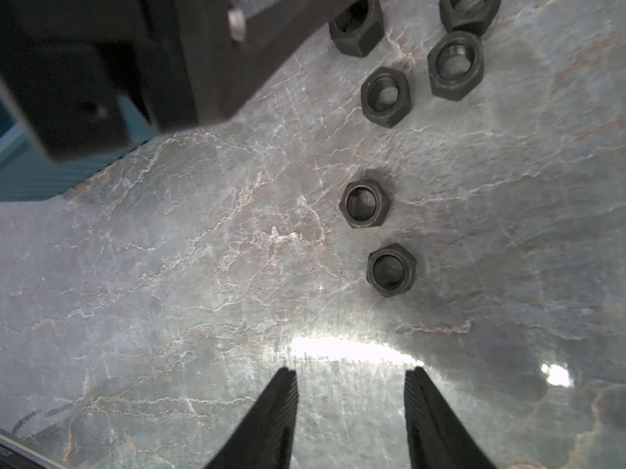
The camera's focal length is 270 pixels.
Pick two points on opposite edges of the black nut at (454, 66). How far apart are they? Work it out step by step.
Physical size: about 2.1 cm
Edge pixels: (428, 67), (483, 65)
Apparent size = sqrt((483 - 428)^2 + (67 - 65)^2) = 55 px
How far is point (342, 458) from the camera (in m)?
0.144
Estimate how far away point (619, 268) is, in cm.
9.8
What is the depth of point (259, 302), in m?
0.160
